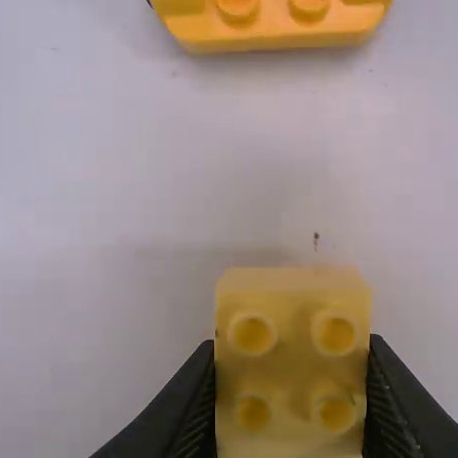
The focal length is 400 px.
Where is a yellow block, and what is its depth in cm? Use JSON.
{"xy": [293, 325], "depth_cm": 8.0}
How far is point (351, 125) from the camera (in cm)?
11.3
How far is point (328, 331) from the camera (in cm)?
8.0
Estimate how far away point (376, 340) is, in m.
0.089
